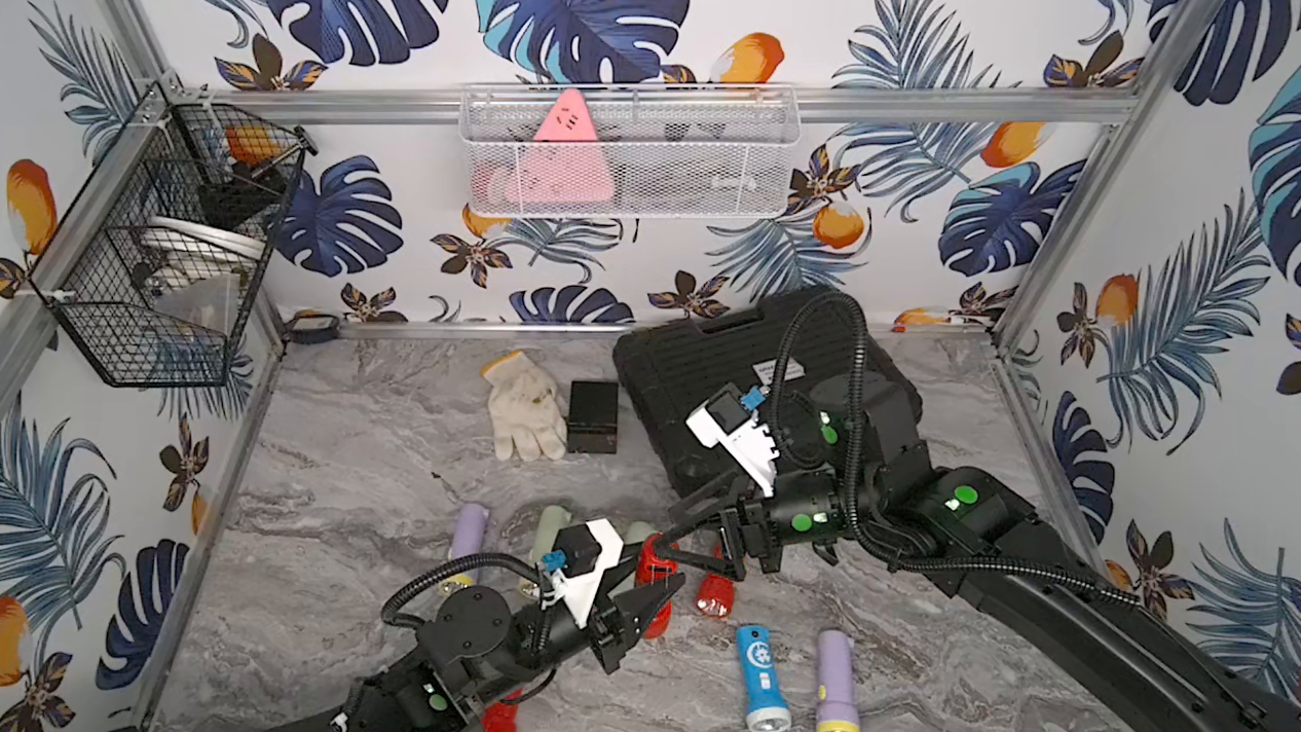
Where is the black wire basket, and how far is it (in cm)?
(151, 272), 86.0 cm
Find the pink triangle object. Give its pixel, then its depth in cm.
(551, 172), 89.7 cm
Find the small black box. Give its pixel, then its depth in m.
(592, 405), 1.099 m
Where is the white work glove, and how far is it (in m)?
(528, 413), 1.124 m
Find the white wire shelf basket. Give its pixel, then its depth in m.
(569, 150), 0.939 m
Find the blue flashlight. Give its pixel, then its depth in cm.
(765, 695), 84.9 cm
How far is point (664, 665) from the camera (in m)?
0.898
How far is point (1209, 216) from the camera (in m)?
0.852
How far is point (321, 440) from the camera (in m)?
1.111
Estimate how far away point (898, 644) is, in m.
0.919
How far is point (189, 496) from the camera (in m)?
1.041
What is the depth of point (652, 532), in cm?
98.1
